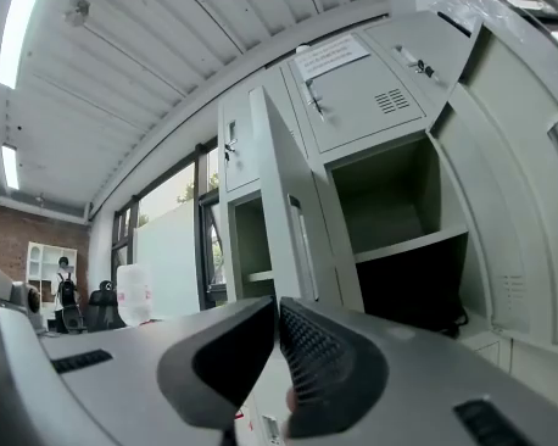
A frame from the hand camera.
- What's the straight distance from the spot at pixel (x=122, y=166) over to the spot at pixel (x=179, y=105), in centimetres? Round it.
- The distance is about 144 cm.
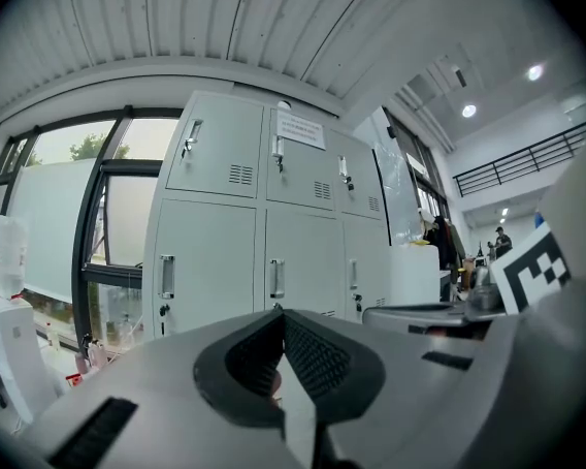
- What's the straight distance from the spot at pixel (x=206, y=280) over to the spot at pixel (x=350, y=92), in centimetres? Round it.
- The distance is about 200 cm.
